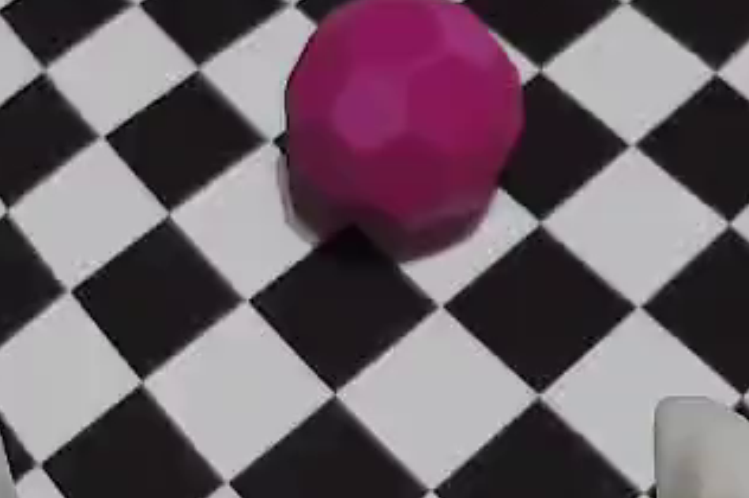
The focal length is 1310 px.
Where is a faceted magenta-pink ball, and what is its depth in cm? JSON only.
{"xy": [406, 98], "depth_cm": 16.8}
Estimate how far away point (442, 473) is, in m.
0.173
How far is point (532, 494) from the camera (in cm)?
17.1
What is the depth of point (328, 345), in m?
0.182
